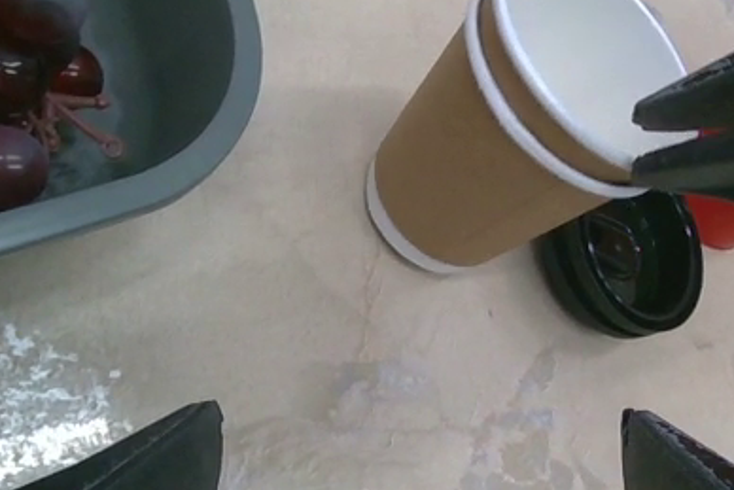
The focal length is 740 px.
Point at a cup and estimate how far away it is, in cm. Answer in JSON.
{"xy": [515, 139], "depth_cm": 22.1}
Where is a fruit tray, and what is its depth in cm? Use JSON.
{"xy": [174, 36], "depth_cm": 22.9}
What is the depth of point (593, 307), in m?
0.334
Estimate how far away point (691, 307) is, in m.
0.359
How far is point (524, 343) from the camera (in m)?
0.333
